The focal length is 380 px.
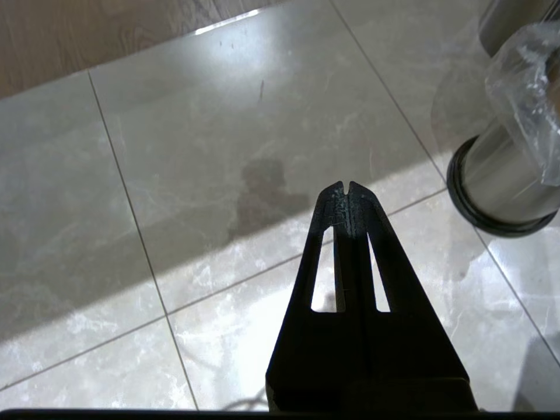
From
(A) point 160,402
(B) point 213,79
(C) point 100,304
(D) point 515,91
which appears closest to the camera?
(D) point 515,91

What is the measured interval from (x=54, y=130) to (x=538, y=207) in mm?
980

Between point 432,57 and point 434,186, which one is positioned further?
point 432,57

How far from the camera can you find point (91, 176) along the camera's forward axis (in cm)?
82.0

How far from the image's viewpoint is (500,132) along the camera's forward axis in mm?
598

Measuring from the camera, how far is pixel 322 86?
34.54 inches

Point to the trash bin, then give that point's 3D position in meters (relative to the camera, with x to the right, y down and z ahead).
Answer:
(523, 180), at (0.391, -0.047, 0.575)

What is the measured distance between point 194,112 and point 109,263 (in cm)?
36.6

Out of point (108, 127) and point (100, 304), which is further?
point (108, 127)

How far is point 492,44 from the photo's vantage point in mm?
847

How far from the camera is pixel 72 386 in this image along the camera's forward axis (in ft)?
2.22

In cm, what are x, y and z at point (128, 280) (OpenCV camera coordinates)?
(-28.1, 13.2, 73.3)

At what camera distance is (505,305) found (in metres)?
0.67

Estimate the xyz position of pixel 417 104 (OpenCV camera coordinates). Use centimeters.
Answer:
(31.4, -24.1, 84.2)

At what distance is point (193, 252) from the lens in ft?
2.45

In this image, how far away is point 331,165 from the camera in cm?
80.0

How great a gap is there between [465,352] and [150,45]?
3.177ft

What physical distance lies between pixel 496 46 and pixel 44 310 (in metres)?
1.10
